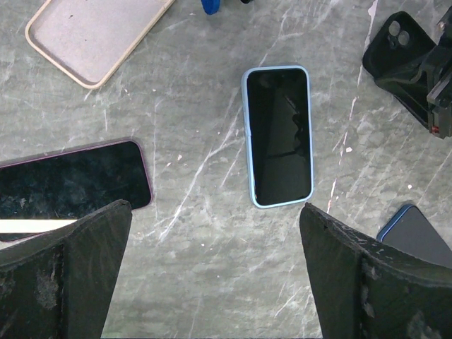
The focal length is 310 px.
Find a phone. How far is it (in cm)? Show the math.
Pixel: (276, 86)
Edge pixels: (274, 67), (282, 205)
Size in the image = sqrt((282 - 274)^2 + (205 - 67)^2) = 138 px
Actual size: about 15.1 cm
Depth = focal length * actual size / size in the image = 310 * 15.1 / 138 = 33.9 cm
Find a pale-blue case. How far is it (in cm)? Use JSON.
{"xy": [288, 66], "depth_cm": 32.3}
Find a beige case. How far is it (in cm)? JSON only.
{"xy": [85, 33], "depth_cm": 27.7}
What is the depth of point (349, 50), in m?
0.351
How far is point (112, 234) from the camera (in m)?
0.126
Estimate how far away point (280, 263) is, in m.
0.373
